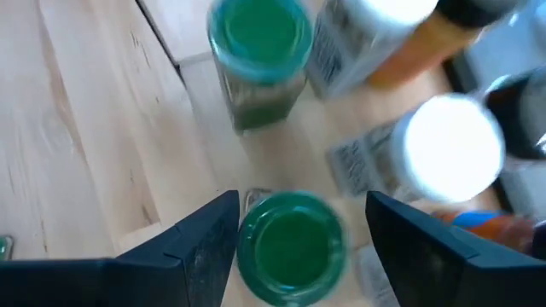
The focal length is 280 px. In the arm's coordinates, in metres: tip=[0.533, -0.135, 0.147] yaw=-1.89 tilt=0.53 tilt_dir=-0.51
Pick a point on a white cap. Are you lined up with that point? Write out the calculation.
White cap: pixel (451, 149)
Where the gripper would land: (304, 201)
Offset right in the image ~ 0.062 m
Offset up in the image ~ 0.022 m
Image right, in the arm's axes = (cos(yaw), sin(yaw)) = (cos(-1.89), sin(-1.89)) = (-0.314, -0.949)
Image up, in the arm's axes = (-sin(yaw), cos(yaw)) = (0.949, -0.314)
Move = offset right * image right + offset up * image up = 0.062 * (-0.314, -0.949) + 0.022 * (0.949, -0.314) = (0.001, -0.066) m
Goal = tip + move = (0.533, -0.135) + (0.001, -0.066) = (0.534, -0.201) m
Length of the move = sqrt(0.001**2 + (-0.066)**2) = 0.066 m
Lined up (within 0.02 m)? 0.066 >= 0.02, so no
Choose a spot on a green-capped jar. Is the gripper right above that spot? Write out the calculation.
Green-capped jar: pixel (291, 247)
Where the gripper would land: (304, 201)
Offset right in the image ~ -0.006 m
Offset up in the image ~ -0.017 m
Image right, in the arm's axes = (cos(yaw), sin(yaw)) = (cos(-1.89), sin(-1.89)) = (-0.314, -0.949)
Image up, in the arm's axes = (-sin(yaw), cos(yaw)) = (0.949, -0.314)
Move = offset right * image right + offset up * image up = -0.006 * (-0.314, -0.949) + (-0.017) * (0.949, -0.314) = (-0.014, 0.011) m
Goal = tip + move = (0.533, -0.135) + (-0.014, 0.011) = (0.519, -0.124) m
Length of the move = sqrt((-0.014)**2 + 0.011**2) = 0.018 m
Lined up (within 0.02 m)? 0.018 < 0.02, so yes
